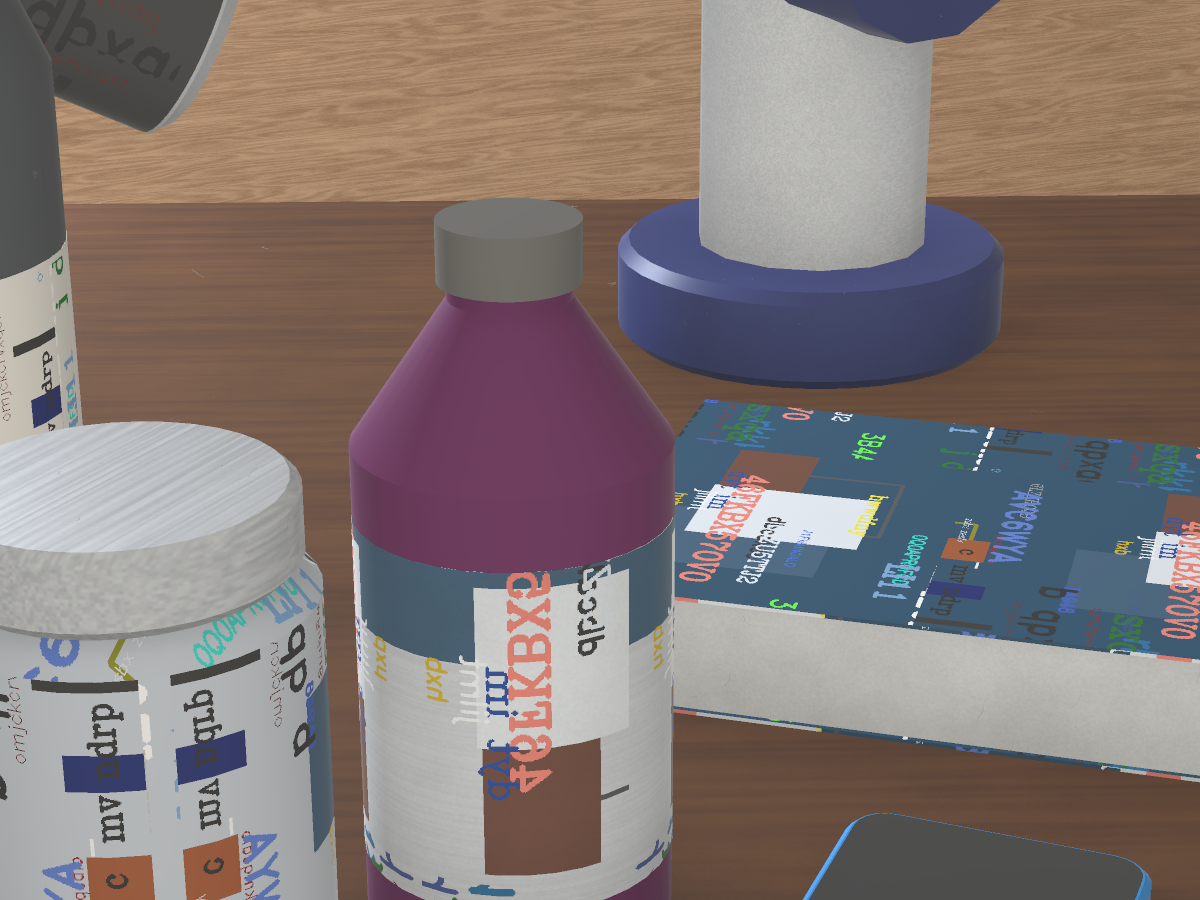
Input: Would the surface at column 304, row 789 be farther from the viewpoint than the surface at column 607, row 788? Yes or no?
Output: no
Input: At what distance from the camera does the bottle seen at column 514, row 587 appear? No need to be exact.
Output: 19 in
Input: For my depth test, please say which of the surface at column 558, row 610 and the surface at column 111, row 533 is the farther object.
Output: the surface at column 558, row 610
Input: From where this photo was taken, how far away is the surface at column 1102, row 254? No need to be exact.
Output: 40 in
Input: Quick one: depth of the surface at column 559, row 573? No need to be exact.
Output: 19 in
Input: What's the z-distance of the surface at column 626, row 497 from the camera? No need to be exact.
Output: 20 in
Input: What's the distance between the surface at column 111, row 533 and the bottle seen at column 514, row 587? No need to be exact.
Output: 5 in
